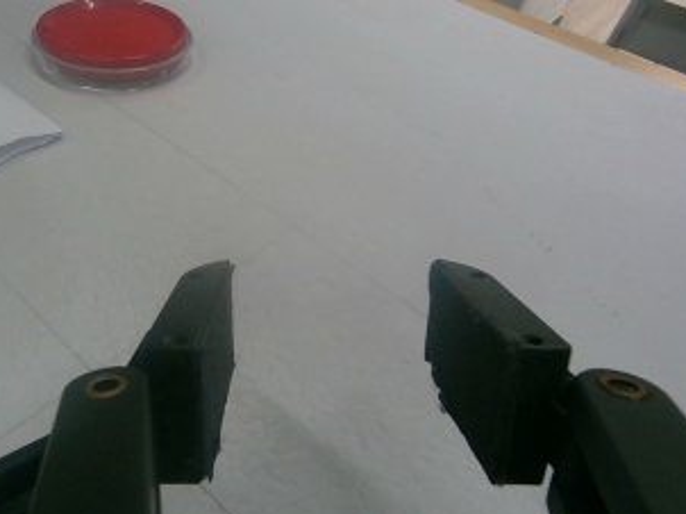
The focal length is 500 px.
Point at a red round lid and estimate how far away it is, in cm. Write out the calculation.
Position in the image: (110, 32)
Endpoints: (35, 34), (187, 34)
Apparent span = 187 − 35 = 152 px
Actual span ≈ 7.5 cm
Distance = focal length × actual span ÷ apparent span = 500 × 7.5 ÷ 152 = 24.7 cm
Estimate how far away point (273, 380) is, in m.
0.150
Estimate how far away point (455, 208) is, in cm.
21.6
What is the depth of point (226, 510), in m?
0.124
